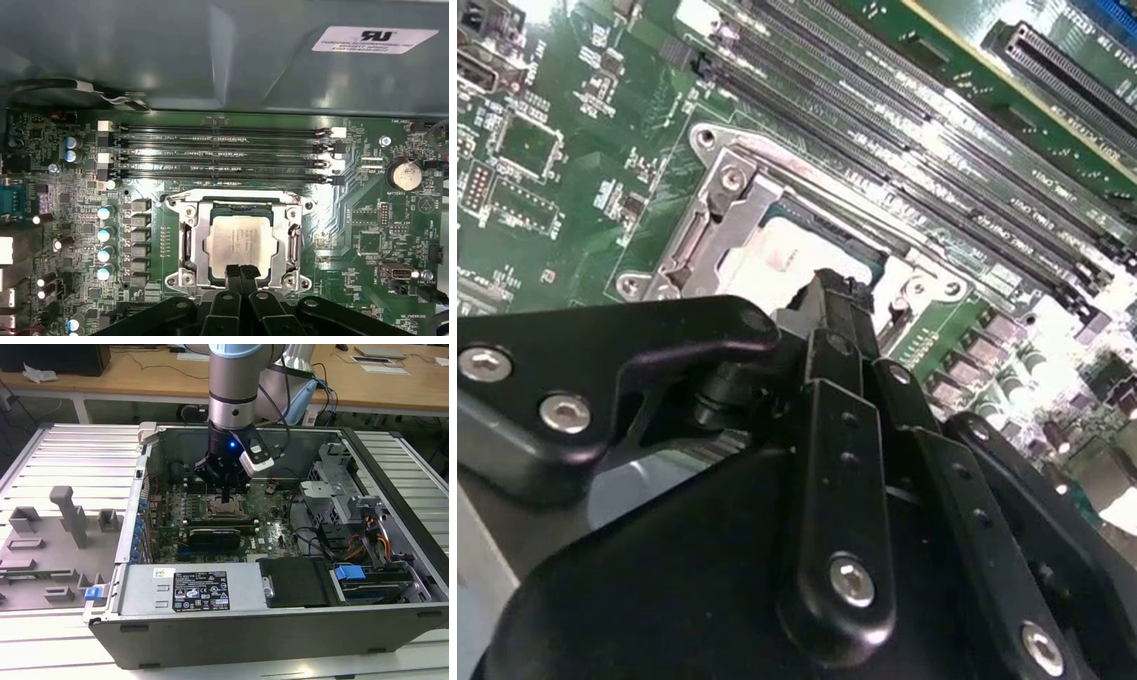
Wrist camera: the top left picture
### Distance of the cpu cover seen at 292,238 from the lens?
18.8 centimeters.

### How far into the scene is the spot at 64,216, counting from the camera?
19.1 centimeters.

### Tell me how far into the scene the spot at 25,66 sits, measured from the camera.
11.9 centimeters.

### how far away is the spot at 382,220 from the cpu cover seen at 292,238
6.7 centimeters.

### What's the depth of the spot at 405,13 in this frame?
6.7 centimeters.

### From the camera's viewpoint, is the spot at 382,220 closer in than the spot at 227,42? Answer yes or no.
No.

